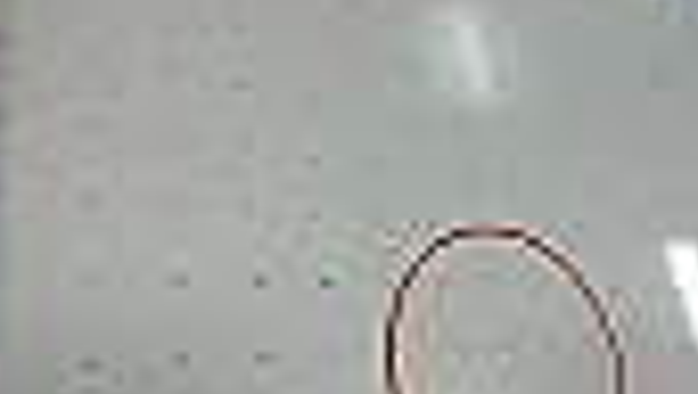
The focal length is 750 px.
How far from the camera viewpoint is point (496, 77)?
0.36 meters

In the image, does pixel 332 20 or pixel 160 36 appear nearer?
pixel 160 36

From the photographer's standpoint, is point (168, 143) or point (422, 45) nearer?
point (168, 143)

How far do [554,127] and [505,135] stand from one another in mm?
35

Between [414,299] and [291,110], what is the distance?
3.42 inches

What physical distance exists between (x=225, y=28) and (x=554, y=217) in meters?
0.16

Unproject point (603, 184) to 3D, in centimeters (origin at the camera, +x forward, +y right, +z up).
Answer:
(36.4, 12.9, 0.6)

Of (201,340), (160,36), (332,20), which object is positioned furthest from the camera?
(332,20)

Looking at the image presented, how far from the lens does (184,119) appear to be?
0.27 m

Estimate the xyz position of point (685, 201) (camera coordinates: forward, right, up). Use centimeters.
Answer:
(39.3, 18.8, -0.2)

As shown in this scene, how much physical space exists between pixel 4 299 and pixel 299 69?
5.29 inches

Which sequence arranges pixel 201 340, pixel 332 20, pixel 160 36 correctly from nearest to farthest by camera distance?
pixel 201 340 → pixel 160 36 → pixel 332 20

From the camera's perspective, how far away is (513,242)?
32.1 cm

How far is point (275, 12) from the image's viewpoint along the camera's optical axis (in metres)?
0.31

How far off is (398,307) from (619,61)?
0.22 meters

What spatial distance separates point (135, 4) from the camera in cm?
28.4

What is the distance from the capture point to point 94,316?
0.23 meters

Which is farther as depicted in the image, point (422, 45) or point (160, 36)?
point (422, 45)

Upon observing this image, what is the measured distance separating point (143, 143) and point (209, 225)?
34 mm

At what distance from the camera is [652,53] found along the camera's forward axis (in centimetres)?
43.2

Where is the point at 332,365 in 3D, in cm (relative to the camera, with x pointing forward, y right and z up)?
(26.2, -0.5, -5.8)

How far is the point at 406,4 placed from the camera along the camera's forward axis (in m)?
0.35

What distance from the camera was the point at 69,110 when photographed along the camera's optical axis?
25.7cm
